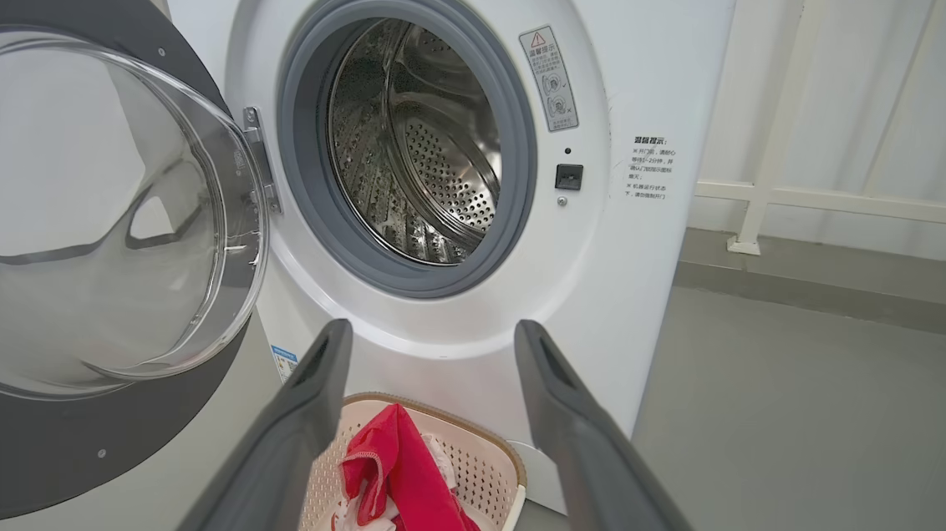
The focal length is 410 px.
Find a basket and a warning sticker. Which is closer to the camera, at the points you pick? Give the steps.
Basket: at (489, 467), depth ≈ 54.3 cm
Warning sticker: at (537, 41), depth ≈ 32.4 cm
Comparison: 32.4 < 54.3
Closer to the camera: warning sticker
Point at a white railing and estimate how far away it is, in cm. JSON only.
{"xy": [764, 195], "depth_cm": 99.7}
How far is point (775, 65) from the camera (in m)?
0.956
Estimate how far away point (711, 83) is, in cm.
26.8
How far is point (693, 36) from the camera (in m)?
0.261
